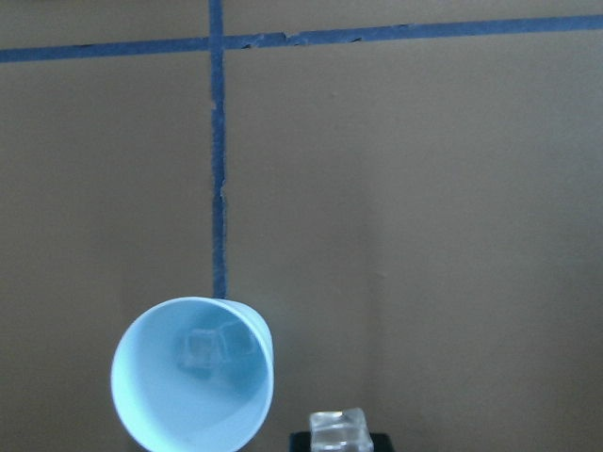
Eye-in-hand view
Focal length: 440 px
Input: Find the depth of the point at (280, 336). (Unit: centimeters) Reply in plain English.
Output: Its depth is about 28.5 centimetres.
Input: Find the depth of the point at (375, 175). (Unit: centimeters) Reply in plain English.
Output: Its depth is about 28.9 centimetres.
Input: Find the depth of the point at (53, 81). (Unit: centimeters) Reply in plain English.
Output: Its depth is about 30.7 centimetres.
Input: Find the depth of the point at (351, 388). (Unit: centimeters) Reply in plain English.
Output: Its depth is about 28.0 centimetres.
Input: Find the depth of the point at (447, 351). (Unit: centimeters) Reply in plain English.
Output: Its depth is about 27.9 centimetres.
